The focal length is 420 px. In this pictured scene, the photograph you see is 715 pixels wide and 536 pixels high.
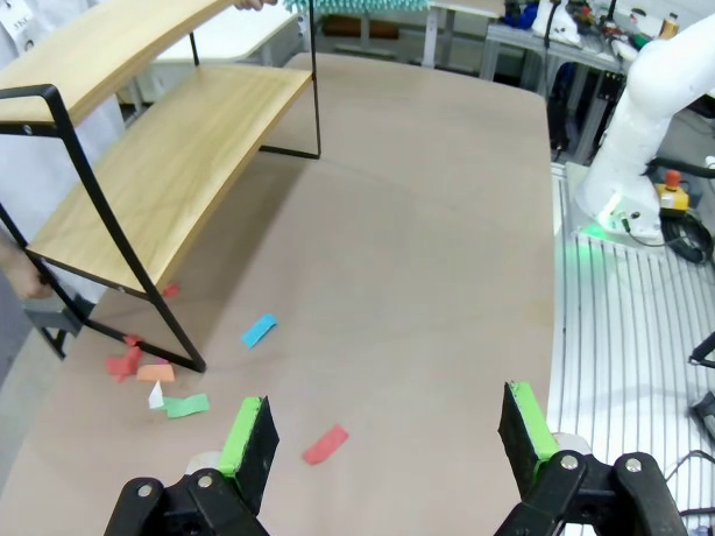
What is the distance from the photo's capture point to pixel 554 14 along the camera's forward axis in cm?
146.1

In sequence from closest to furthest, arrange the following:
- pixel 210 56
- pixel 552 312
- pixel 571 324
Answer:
pixel 552 312 < pixel 571 324 < pixel 210 56

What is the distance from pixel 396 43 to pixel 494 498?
3.325m

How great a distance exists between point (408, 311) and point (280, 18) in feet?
3.573

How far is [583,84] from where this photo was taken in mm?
1956

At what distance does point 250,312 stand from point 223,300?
0.044 m

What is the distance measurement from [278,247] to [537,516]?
52.6cm

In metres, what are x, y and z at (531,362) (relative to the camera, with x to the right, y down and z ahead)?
(0.208, 0.113, 0.469)

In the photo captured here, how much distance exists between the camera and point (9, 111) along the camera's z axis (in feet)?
0.684

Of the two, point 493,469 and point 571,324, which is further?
point 571,324

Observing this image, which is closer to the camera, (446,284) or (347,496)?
(347,496)

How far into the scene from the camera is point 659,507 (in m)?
0.067

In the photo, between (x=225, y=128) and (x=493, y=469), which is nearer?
(x=493, y=469)

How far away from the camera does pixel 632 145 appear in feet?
2.148

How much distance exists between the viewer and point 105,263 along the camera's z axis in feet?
1.151

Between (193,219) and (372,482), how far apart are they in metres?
0.313

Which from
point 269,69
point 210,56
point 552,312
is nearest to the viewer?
point 552,312

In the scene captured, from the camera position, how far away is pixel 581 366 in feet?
2.023

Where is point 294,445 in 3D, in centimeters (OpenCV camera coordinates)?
(-6.6, 18.5, 41.1)

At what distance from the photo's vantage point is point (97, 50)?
250 mm

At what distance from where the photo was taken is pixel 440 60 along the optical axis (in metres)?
2.931

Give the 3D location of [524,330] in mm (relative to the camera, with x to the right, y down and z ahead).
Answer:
(208, 77, 497)

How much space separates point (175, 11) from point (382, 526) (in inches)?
20.01
